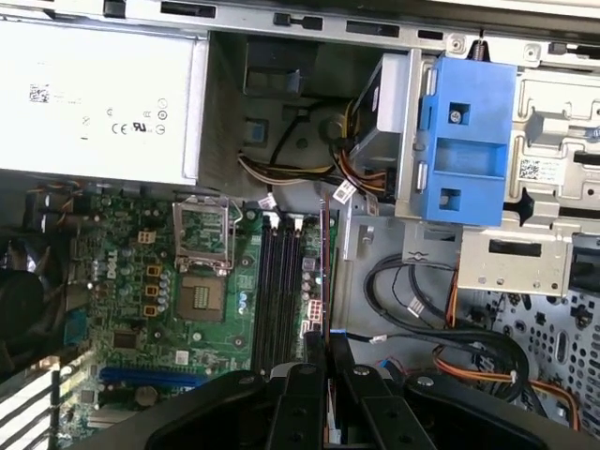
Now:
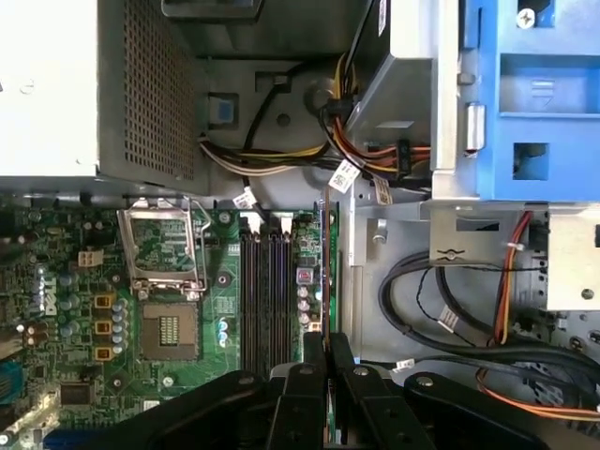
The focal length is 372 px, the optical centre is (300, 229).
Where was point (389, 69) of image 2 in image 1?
[376, 134]
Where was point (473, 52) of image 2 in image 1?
[425, 132]
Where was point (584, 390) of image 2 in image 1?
[508, 363]
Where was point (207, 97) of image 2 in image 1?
[245, 122]
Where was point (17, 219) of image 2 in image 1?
[92, 203]
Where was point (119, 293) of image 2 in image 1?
[165, 266]
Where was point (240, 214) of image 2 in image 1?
[263, 213]
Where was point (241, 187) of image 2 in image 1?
[265, 192]
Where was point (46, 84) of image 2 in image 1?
[171, 129]
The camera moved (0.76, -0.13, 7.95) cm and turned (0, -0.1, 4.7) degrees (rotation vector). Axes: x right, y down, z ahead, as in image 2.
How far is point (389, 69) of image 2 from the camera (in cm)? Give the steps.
Match in image 1: (376, 134)
Lens distortion: small
Corrected for the turn = (376, 134) rotated by (0, 0.1, -4.7) degrees = (369, 128)
Shift in y = 128 - 69 = 59 px
Pixels from centre = 128 - 229 = -101 px
Depth = (focal length · move down - pixels from centre · move ahead) / shift = (372 · (-0.13) - (-101) · 7.95) / 59 = (-48.36 - (-802.95)) / 59 = 754.59 / 59 = 12.8 cm
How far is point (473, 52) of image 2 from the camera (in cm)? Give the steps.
Match in image 1: (425, 132)
Lens distortion: small
Corrected for the turn = (425, 132) rotated by (0, 0.1, -4.7) degrees = (417, 122)
Shift in y = 122 - 52 = 70 px
Pixels from centre = 122 - 229 = -107 px
Depth = (focal length · move down - pixels from centre · move ahead) / shift = (372 · (-0.13) - (-107) · 7.95) / 70 = (-48.36 - (-850.65)) / 70 = 802.29 / 70 = 11.5 cm
